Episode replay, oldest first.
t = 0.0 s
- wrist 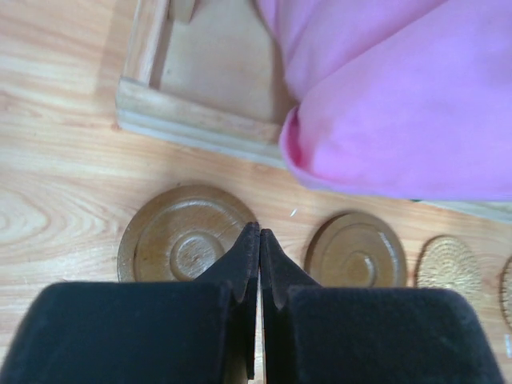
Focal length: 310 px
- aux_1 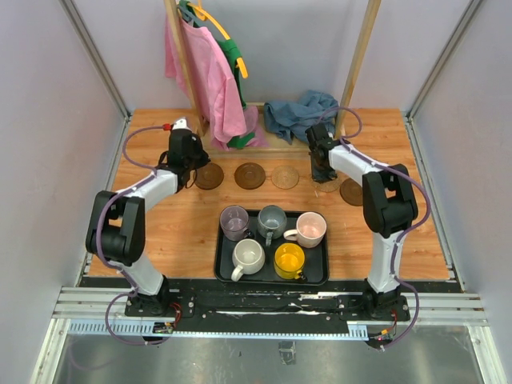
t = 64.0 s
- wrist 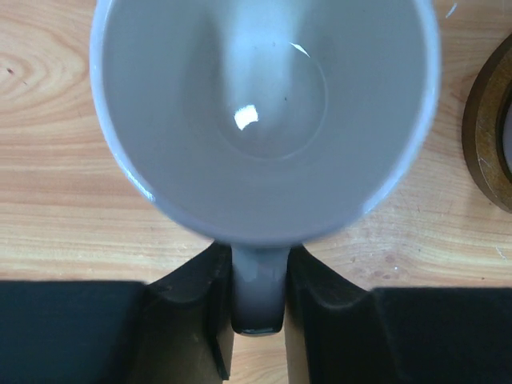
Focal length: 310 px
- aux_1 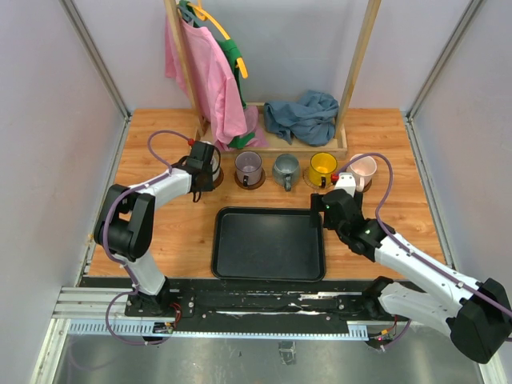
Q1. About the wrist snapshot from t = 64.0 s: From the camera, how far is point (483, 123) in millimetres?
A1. 147

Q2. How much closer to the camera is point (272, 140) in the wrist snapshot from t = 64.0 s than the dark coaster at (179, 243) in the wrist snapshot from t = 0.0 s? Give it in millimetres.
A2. 79

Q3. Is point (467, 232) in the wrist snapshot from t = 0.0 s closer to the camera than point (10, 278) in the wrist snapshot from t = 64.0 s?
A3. nope

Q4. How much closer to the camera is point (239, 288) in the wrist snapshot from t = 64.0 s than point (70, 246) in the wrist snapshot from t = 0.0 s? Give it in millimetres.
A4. 103

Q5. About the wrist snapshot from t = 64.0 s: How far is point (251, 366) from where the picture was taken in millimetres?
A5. 202

